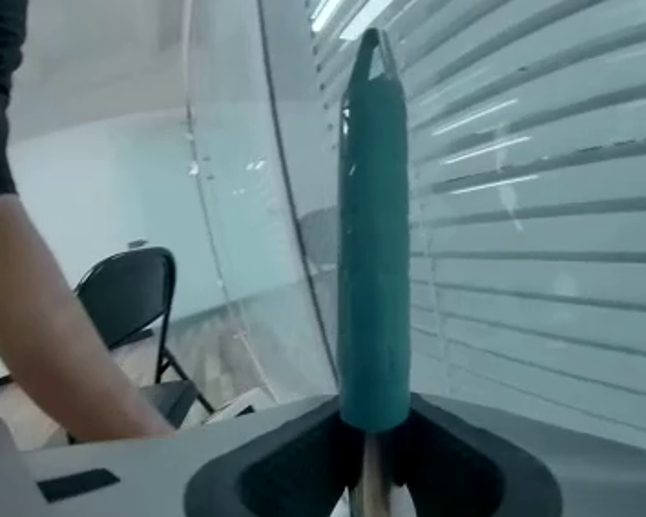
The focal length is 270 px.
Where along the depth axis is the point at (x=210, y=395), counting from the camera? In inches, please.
Approx. 56.8 inches.
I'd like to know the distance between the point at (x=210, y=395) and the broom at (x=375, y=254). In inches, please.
Approx. 66.6 inches.
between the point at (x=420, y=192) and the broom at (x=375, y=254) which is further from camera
The point at (x=420, y=192).
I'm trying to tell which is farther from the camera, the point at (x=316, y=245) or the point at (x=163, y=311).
The point at (x=163, y=311).
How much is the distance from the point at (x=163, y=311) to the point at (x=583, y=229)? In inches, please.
Approx. 34.5 inches.
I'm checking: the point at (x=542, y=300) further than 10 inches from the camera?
No.
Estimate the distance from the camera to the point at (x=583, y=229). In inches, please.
Approx. 3.4 inches.
